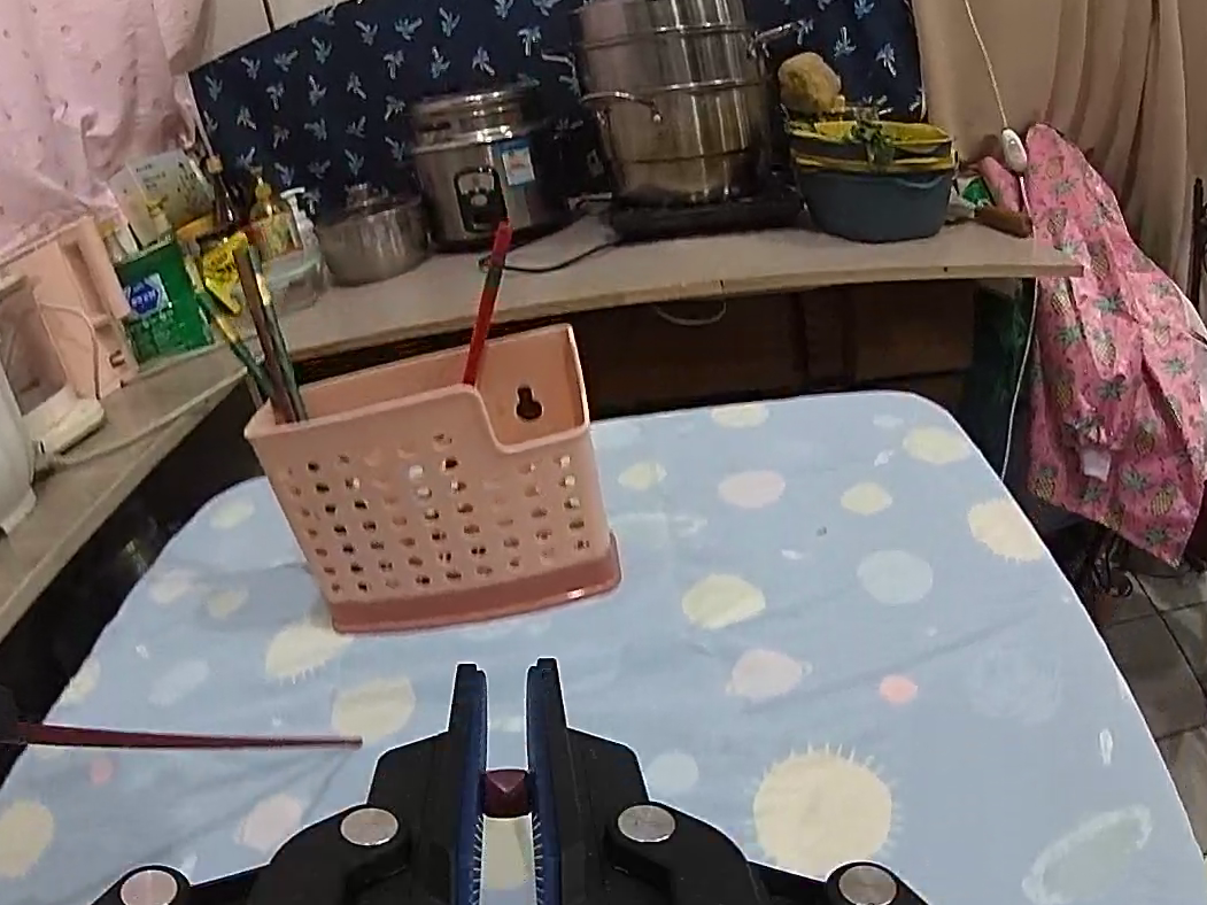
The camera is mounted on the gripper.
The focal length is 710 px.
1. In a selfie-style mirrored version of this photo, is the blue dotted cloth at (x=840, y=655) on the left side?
Yes.
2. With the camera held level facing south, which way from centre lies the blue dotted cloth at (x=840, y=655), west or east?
West.
